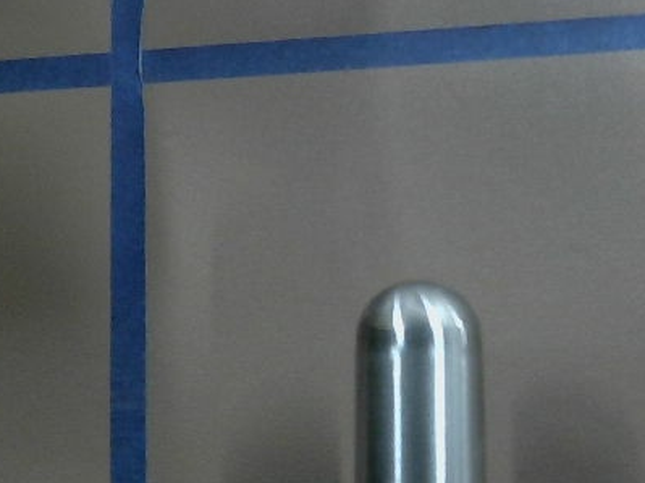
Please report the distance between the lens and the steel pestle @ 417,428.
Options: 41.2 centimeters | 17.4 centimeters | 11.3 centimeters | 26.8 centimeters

17.4 centimeters

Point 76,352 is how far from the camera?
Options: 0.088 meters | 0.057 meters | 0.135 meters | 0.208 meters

0.208 meters

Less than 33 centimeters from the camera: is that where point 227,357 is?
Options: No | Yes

Yes

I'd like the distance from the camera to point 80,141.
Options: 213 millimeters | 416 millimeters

213 millimeters

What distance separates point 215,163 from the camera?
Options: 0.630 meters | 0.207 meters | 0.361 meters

0.207 meters

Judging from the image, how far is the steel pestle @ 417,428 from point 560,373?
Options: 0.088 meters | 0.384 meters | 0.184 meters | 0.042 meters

0.042 meters

